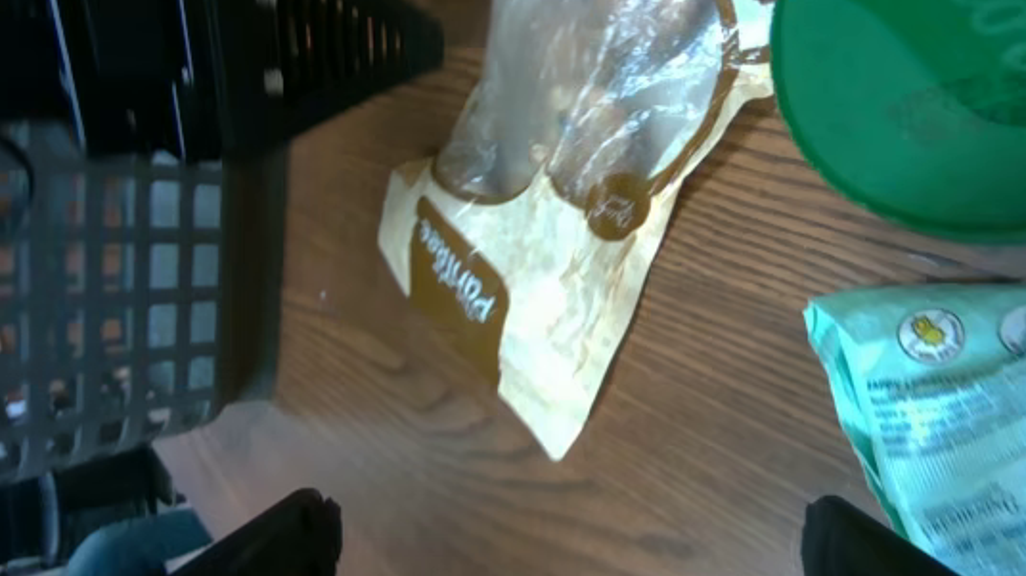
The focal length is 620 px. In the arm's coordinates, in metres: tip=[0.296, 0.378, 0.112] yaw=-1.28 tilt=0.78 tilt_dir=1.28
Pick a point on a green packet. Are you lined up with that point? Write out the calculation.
Green packet: pixel (1013, 385)
Spot straight below the gripper: (837, 407)
Error right in the picture ≈ 0.048 m
Error up in the picture ≈ 0.016 m
Picture right, in the arm's axes = (cos(yaw), sin(yaw)) = (cos(-1.28), sin(-1.28)) = (0.287, -0.958)
Picture up, in the arm's axes = (-sin(yaw), cos(yaw)) = (0.958, 0.287)
Move = error right · picture right + error up · picture up = 0.048 · (0.287, -0.958) + 0.016 · (0.958, 0.287) = (0.029, -0.041) m
New position = tip + move = (0.296, 0.378) + (0.029, -0.041) = (0.325, 0.337) m
Length of the move = √(0.029² + (-0.041)²) = 0.050 m
Lined up (within 0.02 m)? 0.050 ≥ 0.02, so no
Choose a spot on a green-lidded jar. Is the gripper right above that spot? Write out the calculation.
Green-lidded jar: pixel (986, 77)
Spot straight below the gripper: (837, 407)
Error right in the picture ≈ 0.047 m
Error up in the picture ≈ 0.066 m
Picture right, in the arm's axes = (cos(yaw), sin(yaw)) = (cos(-1.28), sin(-1.28)) = (0.287, -0.958)
Picture up, in the arm's axes = (-sin(yaw), cos(yaw)) = (0.958, 0.287)
Move = error right · picture right + error up · picture up = 0.047 · (0.287, -0.958) + 0.066 · (0.958, 0.287) = (0.077, -0.026) m
New position = tip + move = (0.296, 0.378) + (0.077, -0.026) = (0.373, 0.352) m
Length of the move = √(0.077² + (-0.026)²) = 0.081 m
Lined up (within 0.02 m)? 0.081 ≥ 0.02, so no
